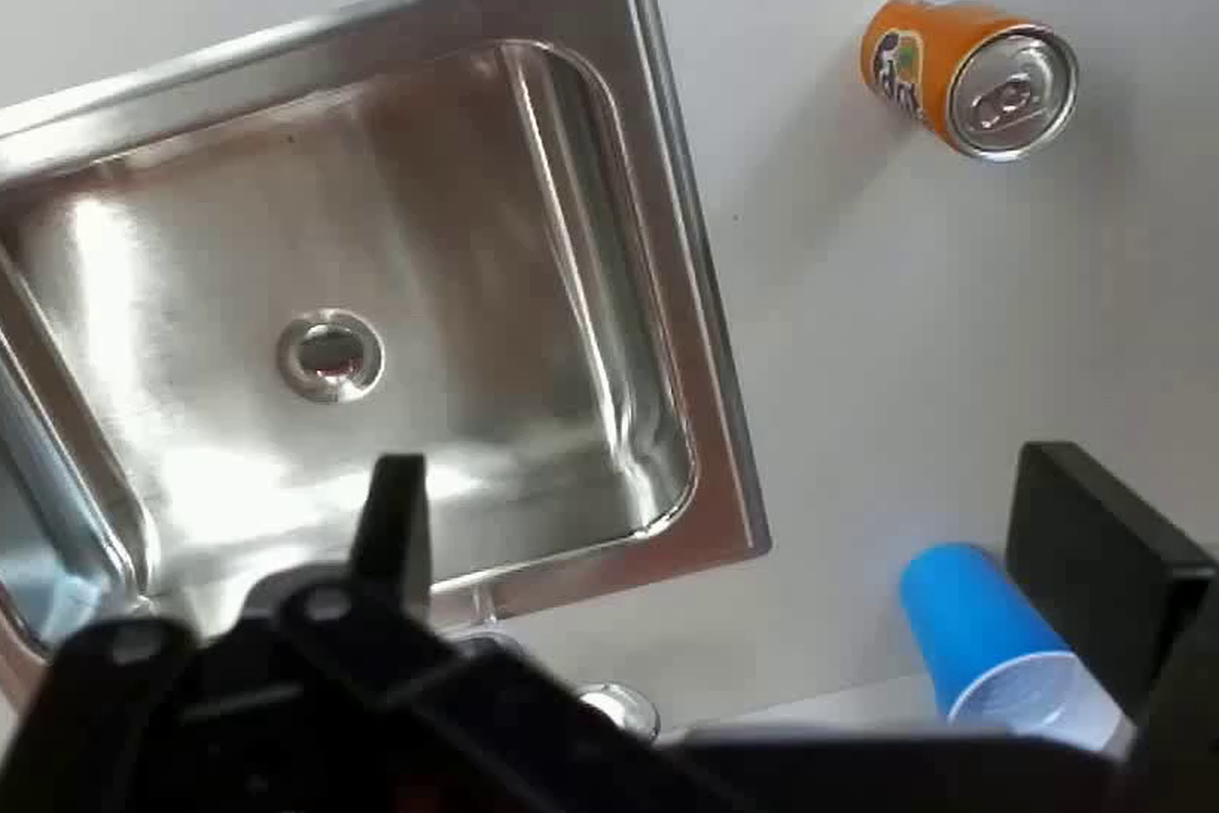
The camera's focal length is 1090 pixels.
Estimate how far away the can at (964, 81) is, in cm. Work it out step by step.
True size ≈ 5.7 cm
Edges: (942, 138), (995, 7)
Size in pixels = √((995 − 942)² + (138 − 7)²) = 141 px
Depth = focal length × true size / size in pixels = 1090 × 5.7 / 141 = 44.1 cm
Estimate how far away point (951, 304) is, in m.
0.588
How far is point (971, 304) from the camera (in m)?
0.588
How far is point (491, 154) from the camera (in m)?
0.624
